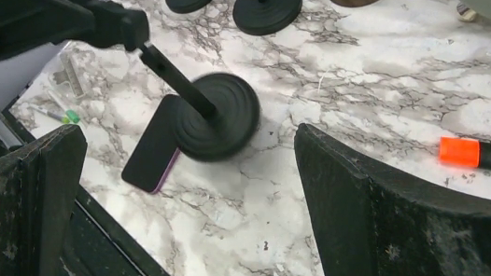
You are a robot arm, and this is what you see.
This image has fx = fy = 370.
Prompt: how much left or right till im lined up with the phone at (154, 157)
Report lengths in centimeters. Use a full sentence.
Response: The TCP must translate sideways to align with the phone at (154, 157), by 6.1 centimetres to the left.

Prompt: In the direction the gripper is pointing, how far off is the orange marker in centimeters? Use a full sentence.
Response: Only counting the approach direction, the orange marker is forward of the fingertip plane by 9.4 centimetres.

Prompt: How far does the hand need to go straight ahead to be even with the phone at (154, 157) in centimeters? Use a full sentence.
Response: The along-axis distance from the fingertips to the phone at (154, 157) works out to 17.9 centimetres.

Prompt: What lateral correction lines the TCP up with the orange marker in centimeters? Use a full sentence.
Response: Compared with the fingertips, the orange marker sits off to the side by 27.2 centimetres to the right.

